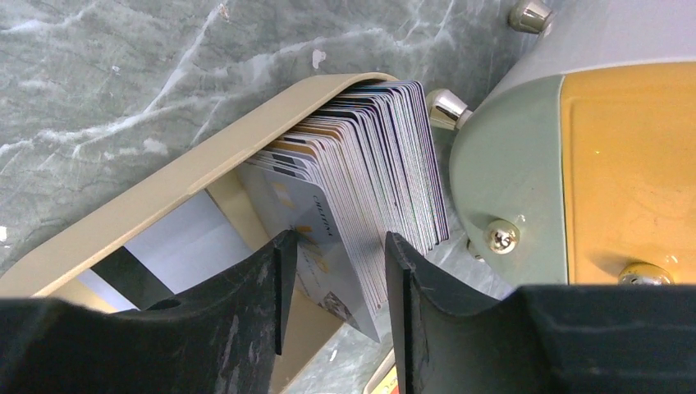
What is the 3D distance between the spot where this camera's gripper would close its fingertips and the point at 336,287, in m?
0.023

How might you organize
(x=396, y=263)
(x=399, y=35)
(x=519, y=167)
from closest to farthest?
1. (x=396, y=263)
2. (x=519, y=167)
3. (x=399, y=35)

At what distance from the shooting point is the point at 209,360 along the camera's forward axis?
61 mm

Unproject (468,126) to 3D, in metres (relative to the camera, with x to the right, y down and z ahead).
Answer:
(0.064, -0.039, 0.200)

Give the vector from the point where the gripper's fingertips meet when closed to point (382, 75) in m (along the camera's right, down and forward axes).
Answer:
(0.017, -0.069, 0.002)

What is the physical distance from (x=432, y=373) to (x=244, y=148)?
0.090 metres

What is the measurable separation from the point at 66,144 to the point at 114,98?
22 mm

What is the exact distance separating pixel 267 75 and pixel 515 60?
0.239m

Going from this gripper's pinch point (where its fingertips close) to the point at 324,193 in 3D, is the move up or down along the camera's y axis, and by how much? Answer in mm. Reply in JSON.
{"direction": "up", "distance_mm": 19}

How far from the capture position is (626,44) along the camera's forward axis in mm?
142

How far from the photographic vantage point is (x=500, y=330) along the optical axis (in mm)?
38

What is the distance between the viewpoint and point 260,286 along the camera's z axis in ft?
0.292

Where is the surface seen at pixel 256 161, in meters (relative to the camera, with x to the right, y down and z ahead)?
(-0.038, -0.013, 0.139)

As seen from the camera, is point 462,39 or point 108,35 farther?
point 462,39

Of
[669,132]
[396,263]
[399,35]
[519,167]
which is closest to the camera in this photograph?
[396,263]

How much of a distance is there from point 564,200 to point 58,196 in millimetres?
223

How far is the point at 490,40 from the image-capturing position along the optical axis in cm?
27.6

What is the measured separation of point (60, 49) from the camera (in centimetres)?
11.4

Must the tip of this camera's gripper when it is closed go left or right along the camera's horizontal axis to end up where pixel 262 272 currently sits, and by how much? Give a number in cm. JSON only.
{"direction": "left", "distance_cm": 2.0}

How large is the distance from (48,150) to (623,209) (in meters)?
0.237

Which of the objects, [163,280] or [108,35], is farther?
[163,280]

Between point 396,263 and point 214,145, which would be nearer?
point 396,263

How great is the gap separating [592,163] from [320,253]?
0.130 metres

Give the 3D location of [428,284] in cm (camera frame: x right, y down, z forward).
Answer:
(1.8, 2.2, 8.6)

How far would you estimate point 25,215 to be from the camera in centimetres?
11.8

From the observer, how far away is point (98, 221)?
0.117 meters

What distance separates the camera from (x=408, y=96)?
142 mm
